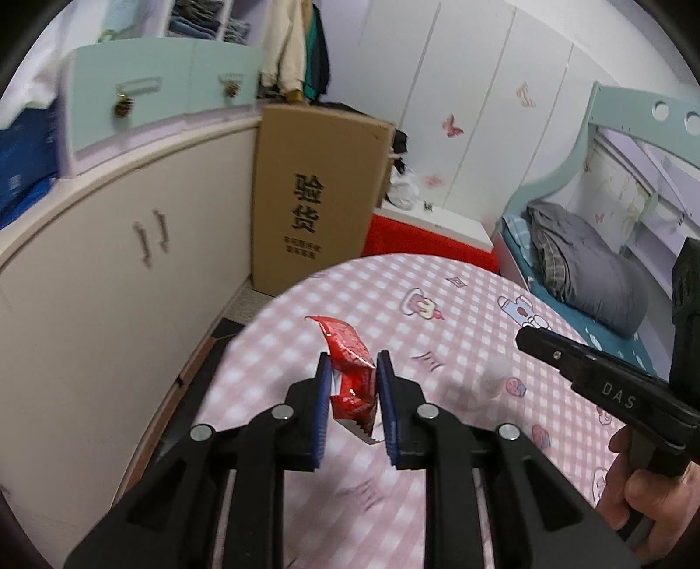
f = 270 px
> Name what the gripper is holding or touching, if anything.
a crumpled red wrapper
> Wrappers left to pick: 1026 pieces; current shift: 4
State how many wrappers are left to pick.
1026 pieces
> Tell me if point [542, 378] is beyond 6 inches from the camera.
Yes.
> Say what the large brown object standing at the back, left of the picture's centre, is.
a cardboard box
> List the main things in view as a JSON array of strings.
["gripper", "red wrapper", "table with checked tablecloth", "cardboard box", "cabinets", "clothes", "bed", "grey bedding", "hand"]
